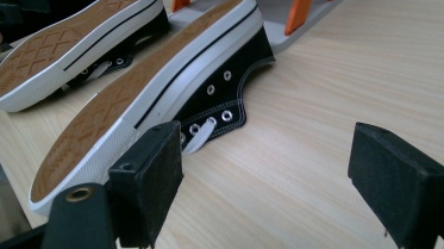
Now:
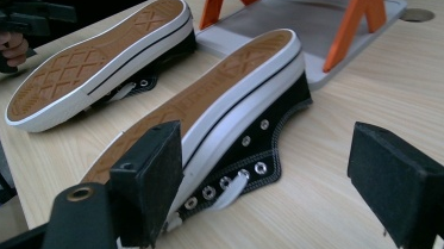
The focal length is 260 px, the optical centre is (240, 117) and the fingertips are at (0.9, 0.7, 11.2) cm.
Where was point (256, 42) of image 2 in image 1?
[218, 6]
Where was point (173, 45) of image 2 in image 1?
[145, 23]
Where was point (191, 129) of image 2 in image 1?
[154, 77]
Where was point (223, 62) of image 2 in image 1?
[188, 26]
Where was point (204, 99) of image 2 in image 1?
[169, 54]
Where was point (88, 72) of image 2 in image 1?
[63, 48]
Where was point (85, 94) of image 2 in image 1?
[61, 70]
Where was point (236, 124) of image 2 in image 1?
[200, 72]
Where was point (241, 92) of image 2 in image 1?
[202, 43]
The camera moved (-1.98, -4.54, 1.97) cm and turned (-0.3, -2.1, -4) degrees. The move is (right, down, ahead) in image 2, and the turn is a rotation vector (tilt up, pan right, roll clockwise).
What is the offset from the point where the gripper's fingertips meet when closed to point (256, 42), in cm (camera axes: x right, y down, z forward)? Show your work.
Match in image 1: (218, 6)
Lens distortion: small
Corrected for the turn = (218, 6) rotated by (0.3, 2.1, 4) degrees = (235, 4)
Shift in y = 4 - 42 = -38 px
Pixels from centre = 4 - 117 = -113 px
Depth = (focal length * move down - pixels from centre * move ahead) / shift = (260 * (-4.54) - (-113) * 1.97) / (-38) = (-1180.4 - (-222.61)) / (-38) = -957.79 / (-38) = 25.2 cm
Right of the camera = (x - centre x) * depth / focal length = (256 - 240) * 25.2 / 260 = 1.6 cm
Down from the camera = (y - centre y) * depth / focal length = (42 - 117) * 25.2 / 260 = -7.3 cm
From the fingertips = (right, down, depth) - fingertips = (1.6, -7.3, 25.2) - (0.9, 0.7, 11.2) = (0.7, -8.0, 14.0) cm
Between the fingers? no
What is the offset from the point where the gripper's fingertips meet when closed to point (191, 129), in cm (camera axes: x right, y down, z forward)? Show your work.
Match in image 1: (154, 77)
Lens distortion: small
Corrected for the turn = (154, 77) rotated by (0.3, 2.1, 4) degrees = (167, 71)
Shift in y = 71 - 129 = -58 px
Pixels from centre = 71 - 117 = -46 px
Depth = (focal length * move down - pixels from centre * move ahead) / shift = (260 * (-4.54) - (-46) * 1.97) / (-58) = (-1180.4 - (-90.62)) / (-58) = -1089.78 / (-58) = 18.8 cm
Right of the camera = (x - centre x) * depth / focal length = (191 - 240) * 18.8 / 260 = -3.5 cm
Down from the camera = (y - centre y) * depth / focal length = (129 - 117) * 18.8 / 260 = 0.9 cm
From the fingertips = (right, down, depth) - fingertips = (-3.5, 0.9, 18.8) - (0.9, 0.7, 11.2) = (-4.4, 0.2, 7.6) cm
Between the fingers? no
